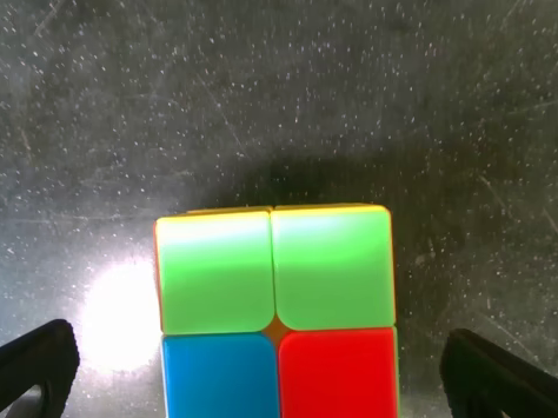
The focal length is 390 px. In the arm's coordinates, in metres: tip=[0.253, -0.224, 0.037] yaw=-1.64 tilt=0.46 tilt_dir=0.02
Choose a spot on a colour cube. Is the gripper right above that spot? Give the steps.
Colour cube: at (276, 310)
Spot straight below the gripper: (260, 331)
Error right in the image ≈ 0.003 m
Error up in the image ≈ 0.010 m
Image right, in the arm's axes = (cos(yaw), sin(yaw)) = (cos(-1.64), sin(-1.64)) = (-0.069, -0.998)
Image up, in the arm's axes = (-sin(yaw), cos(yaw)) = (0.998, -0.069)
Move = error right × image right + error up × image up = 0.003 × (-0.069, -0.998) + 0.010 × (0.998, -0.069) = (0.010, -0.004) m
New position = tip + move = (0.253, -0.224) + (0.010, -0.004) = (0.263, -0.228) m
Length of the move = √(0.010² + (-0.004)²) = 0.011 m
Lined up (within 0.02 m)? 0.011 < 0.02, so yes
